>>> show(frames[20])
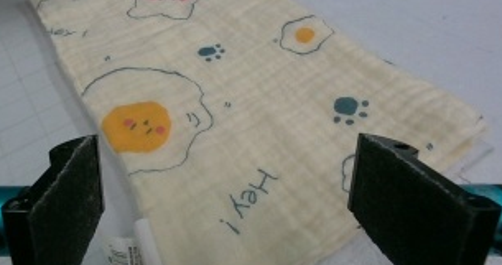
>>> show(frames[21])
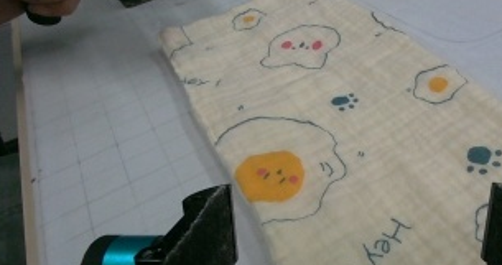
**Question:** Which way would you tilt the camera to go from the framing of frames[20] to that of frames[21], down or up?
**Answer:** up

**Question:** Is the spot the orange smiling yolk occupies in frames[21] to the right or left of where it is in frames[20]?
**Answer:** right

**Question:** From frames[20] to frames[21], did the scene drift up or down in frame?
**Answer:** down

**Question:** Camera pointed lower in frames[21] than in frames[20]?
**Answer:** no

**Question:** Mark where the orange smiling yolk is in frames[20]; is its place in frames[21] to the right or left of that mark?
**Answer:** right

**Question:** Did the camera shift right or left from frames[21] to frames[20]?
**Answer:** right

